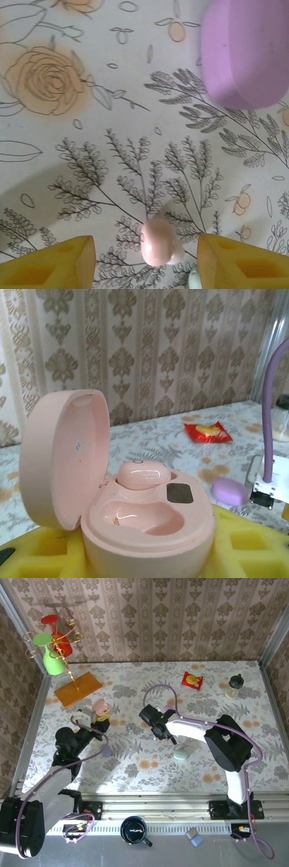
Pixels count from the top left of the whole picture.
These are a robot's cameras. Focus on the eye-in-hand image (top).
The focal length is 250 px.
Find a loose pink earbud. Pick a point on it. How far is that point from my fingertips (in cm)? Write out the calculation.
Where the fingertips would meet: pixel (146, 247), depth: about 9.3 cm
Loose pink earbud: pixel (157, 240), depth: about 11.1 cm
Ahead = object depth - fingertip depth = 11.1 - 9.3 = 1.8 cm
Right of the fingertips: about 0.5 cm
Down from the fingertips: about 0.4 cm
Straight-line distance = sqrt(ahead^2 + right^2 + down^2) = sqrt(1.8^2 + 0.5^2 + 0.4^2) = 1.9 cm
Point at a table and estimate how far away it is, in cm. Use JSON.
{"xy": [33, 159], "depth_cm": 9.9}
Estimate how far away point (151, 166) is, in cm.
12.0
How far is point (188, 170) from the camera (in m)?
0.128
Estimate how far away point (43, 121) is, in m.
0.100
